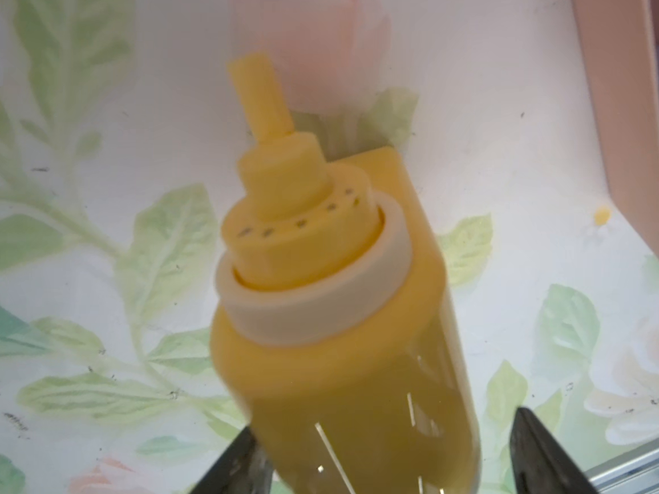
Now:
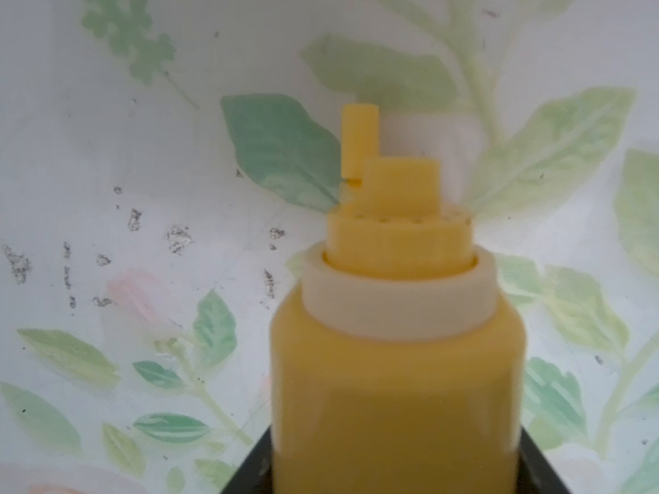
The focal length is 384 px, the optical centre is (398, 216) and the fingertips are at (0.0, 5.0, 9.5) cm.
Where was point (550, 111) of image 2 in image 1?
[146, 220]
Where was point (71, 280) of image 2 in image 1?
out of view
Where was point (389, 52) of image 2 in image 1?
out of view
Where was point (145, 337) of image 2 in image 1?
out of view
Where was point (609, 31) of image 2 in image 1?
[146, 150]
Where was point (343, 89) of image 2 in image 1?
out of view
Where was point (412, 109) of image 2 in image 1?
[33, 257]
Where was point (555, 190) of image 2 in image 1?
[196, 272]
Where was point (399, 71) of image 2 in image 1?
out of view
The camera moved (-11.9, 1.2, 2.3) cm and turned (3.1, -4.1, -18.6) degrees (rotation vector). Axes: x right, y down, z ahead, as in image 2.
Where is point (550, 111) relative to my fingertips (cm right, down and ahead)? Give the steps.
Match in image 1: (146, 220)
Lens distortion: small
Without the rotation = (146, 220) rotated by (-3.1, 4.1, 18.6) degrees = (192, 167)
Shift in x = 192 - 550 = -358 px
Pixels from centre = 192 - 398 = -206 px
Depth = (focal length * move right - pixels from centre * move ahead) / shift = (384 * (-11.9) - (-206) * 2.3) / (-358) = (-4569.6 - (-473.8)) / (-358) = -4095.8 / (-358) = 11.4 cm
Right of the camera ~ 4.6 cm
Down from the camera ~ -2.9 cm
From the fingertips = (right, down, depth) - fingertips = (4.6, -2.9, 11.4) - (0.0, 5.0, 9.5) = (4.6, -7.9, 1.9) cm
If I closed now, would that point be between the fingertips? no
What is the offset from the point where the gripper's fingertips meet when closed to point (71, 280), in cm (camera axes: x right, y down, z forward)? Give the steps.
Match in image 1: out of view, so can't triangulate
Depth by eye ~ 15.4 cm
Right of the camera ~ -13.1 cm
Down from the camera ~ 2.4 cm
From the fingertips = (right, down, depth) - fingertips = (-13.1, 2.4, 15.4) - (0.0, 5.0, 9.5) = (-13.1, -2.6, 5.9) cm
If I closed now, would that point be between the fingertips? no
